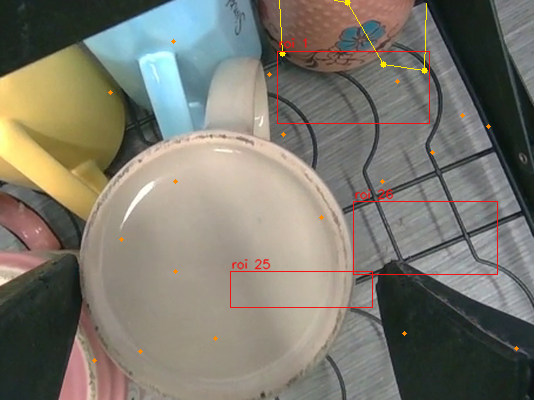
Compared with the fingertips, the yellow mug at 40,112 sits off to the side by 0.077 m to the left.
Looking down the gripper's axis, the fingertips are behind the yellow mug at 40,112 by 0.082 m.
